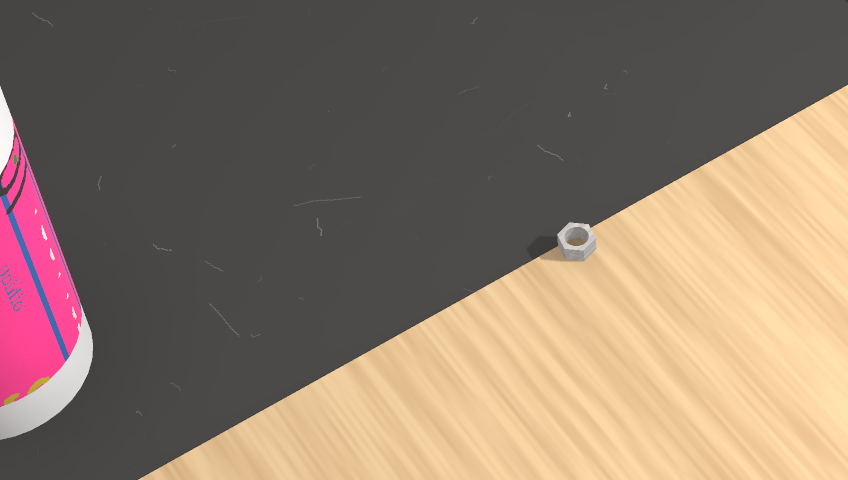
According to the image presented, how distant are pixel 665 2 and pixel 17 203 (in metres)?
0.231

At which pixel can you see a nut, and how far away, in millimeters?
(576, 233), 603 millimeters

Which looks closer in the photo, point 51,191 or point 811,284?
point 811,284

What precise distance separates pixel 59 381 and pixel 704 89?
0.212m

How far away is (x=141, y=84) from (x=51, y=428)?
12.8 cm

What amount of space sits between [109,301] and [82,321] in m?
0.022

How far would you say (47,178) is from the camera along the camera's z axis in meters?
0.639

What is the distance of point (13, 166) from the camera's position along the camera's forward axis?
0.524 m

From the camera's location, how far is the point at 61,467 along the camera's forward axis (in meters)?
0.574

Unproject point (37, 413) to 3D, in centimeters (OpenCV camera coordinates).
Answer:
(-10.6, 4.8, 57.9)

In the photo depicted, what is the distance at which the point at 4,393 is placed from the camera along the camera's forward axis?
566 millimetres

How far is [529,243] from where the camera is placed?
60.7 cm

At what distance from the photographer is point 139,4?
68.2cm

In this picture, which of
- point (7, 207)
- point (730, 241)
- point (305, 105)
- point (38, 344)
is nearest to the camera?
point (7, 207)

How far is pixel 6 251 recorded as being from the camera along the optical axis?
1.746ft

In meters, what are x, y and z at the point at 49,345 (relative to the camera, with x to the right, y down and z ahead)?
(-0.101, 0.028, 0.566)

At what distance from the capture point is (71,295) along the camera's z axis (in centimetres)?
57.5
